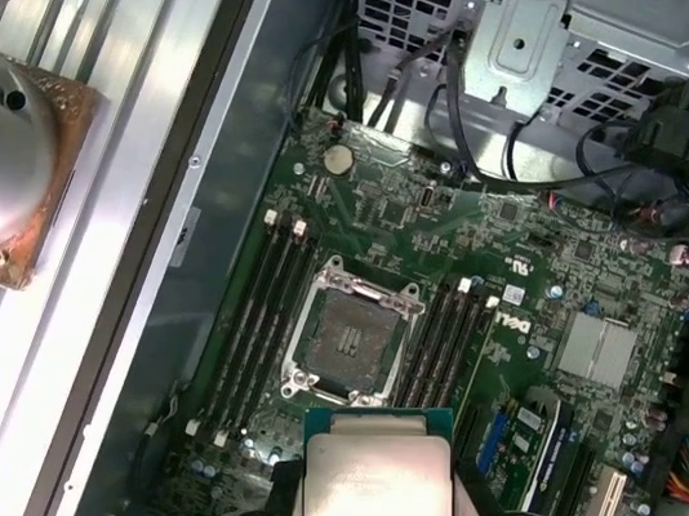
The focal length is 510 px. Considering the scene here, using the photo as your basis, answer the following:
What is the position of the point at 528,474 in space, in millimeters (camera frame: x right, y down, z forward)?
(101, 119, 275)

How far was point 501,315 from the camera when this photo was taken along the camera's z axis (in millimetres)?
349

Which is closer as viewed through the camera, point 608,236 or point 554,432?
point 554,432

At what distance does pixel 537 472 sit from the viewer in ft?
0.897

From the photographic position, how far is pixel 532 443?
0.925ft

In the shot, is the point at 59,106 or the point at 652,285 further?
the point at 59,106

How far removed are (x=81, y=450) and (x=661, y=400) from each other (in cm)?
35.3

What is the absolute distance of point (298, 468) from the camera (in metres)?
0.143

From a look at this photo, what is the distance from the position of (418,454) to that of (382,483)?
13 mm

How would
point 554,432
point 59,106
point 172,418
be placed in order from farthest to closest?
point 59,106 > point 172,418 > point 554,432

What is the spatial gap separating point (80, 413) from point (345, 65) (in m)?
0.289

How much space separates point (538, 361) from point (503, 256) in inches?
3.00

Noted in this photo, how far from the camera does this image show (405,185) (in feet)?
1.169

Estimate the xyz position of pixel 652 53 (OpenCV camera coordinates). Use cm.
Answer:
(16.8, -11.2, 28.0)

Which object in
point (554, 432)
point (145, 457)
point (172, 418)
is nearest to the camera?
point (554, 432)

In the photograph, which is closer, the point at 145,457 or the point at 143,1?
the point at 145,457

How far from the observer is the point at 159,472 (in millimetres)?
340

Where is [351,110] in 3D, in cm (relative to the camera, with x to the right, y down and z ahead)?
(0.5, -10.5, 36.9)

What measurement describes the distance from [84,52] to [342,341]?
290 mm

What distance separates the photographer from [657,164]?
30.0 centimetres

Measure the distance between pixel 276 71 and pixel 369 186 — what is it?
10.5cm

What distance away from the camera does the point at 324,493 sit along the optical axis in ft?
0.480

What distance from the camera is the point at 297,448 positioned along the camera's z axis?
0.342 metres
